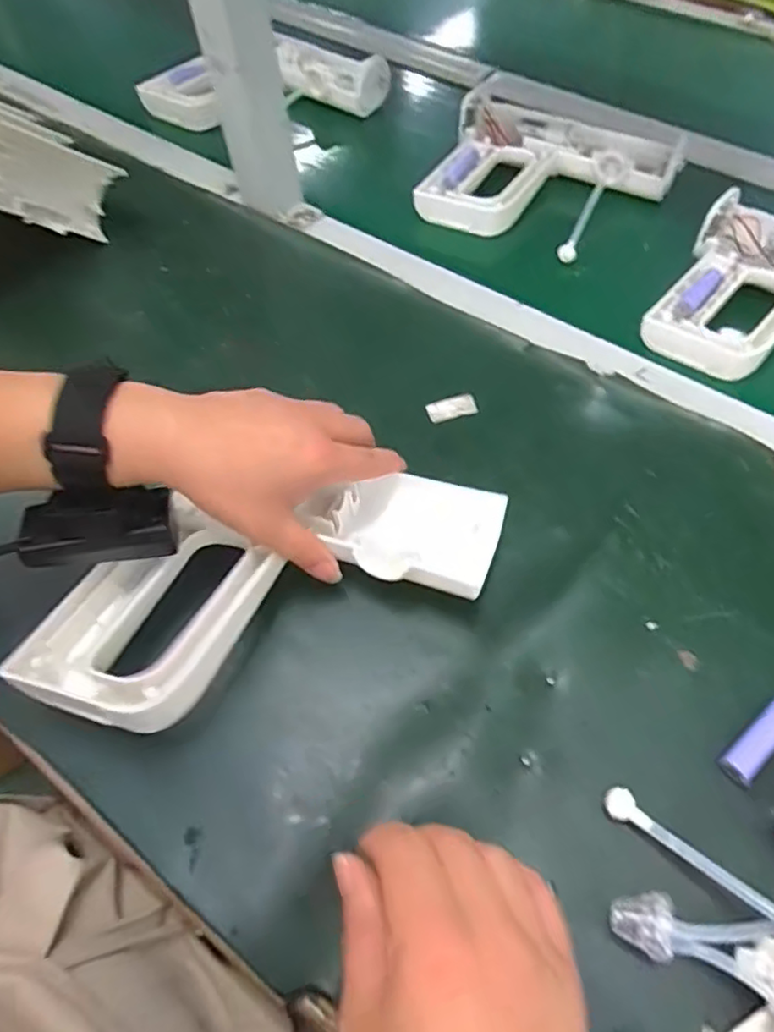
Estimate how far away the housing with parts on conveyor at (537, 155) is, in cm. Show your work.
Edges: (459, 112), (673, 184)
Actual size ≈ 21.7 cm
Size in the image = sqrt((673 - 459)^2 + (184 - 112)^2) = 226 px
Focal length ≈ 640 px
Depth = focal length * actual size / size in the image = 640 * 21.7 / 226 = 61.5 cm
